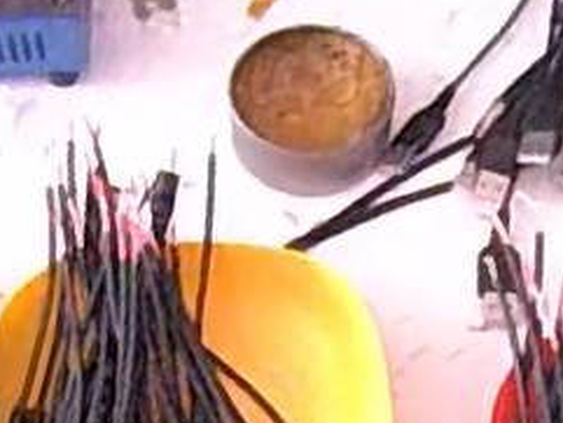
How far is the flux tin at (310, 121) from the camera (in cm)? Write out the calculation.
Edge pixels: (310, 25), (310, 197)
True size ≈ 6.8 cm
Size in pixels = 197 - 25 = 172 px
Focal length ≈ 1330 px
Depth = focal length * true size / size in pixels = 1330 * 6.8 / 172 = 52.6 cm
